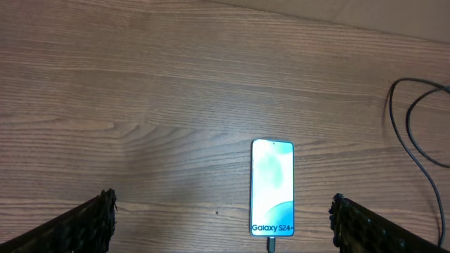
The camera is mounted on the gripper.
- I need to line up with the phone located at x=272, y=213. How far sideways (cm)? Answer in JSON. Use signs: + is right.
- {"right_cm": 7.7}
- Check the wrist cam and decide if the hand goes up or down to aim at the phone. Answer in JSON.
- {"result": "down"}
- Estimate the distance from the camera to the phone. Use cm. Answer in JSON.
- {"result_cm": 37.4}
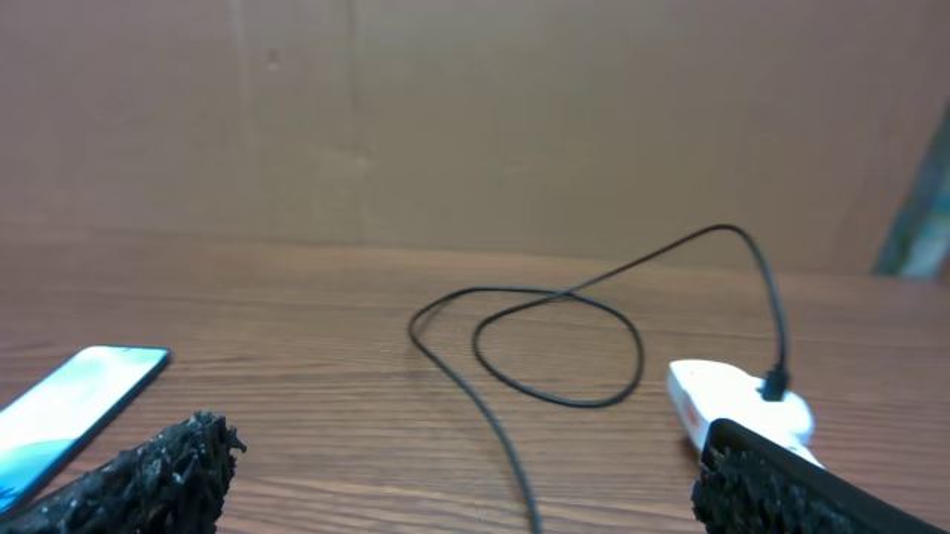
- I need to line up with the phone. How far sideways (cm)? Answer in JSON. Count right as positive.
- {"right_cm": -29.0}
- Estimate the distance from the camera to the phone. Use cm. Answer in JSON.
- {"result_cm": 32.8}
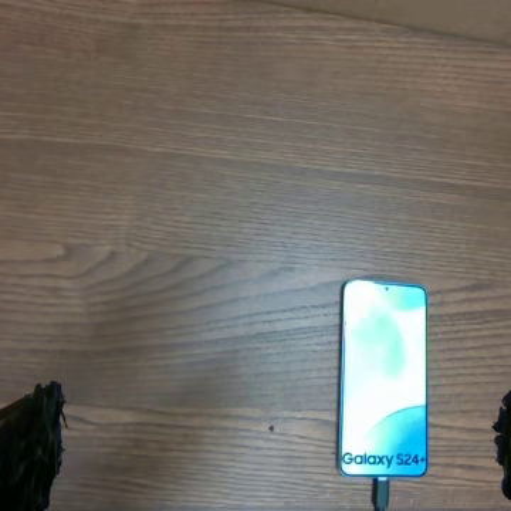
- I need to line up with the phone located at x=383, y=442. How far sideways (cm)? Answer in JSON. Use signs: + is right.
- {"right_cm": 8.0}
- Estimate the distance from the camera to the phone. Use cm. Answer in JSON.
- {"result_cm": 37.2}
